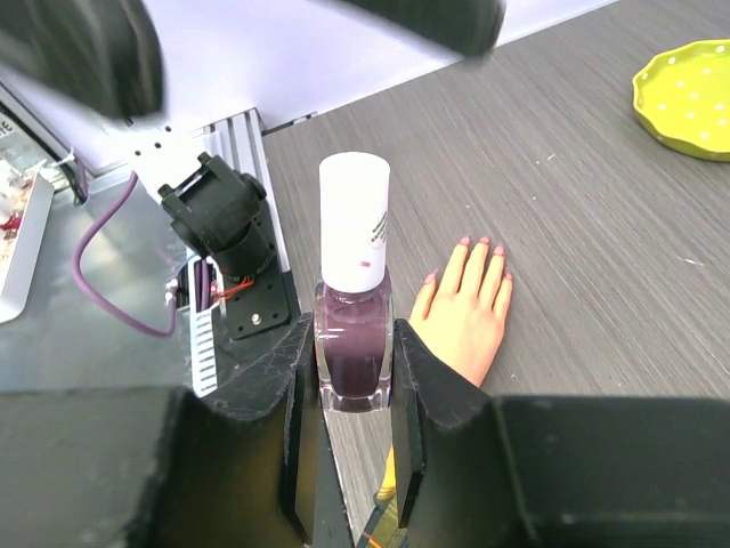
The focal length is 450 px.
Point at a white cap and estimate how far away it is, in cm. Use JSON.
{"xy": [354, 177], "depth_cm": 9.4}
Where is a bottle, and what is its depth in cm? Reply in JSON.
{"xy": [354, 303], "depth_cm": 11.0}
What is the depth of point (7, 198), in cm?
65.0
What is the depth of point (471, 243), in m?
0.483
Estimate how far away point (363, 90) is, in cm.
72.2
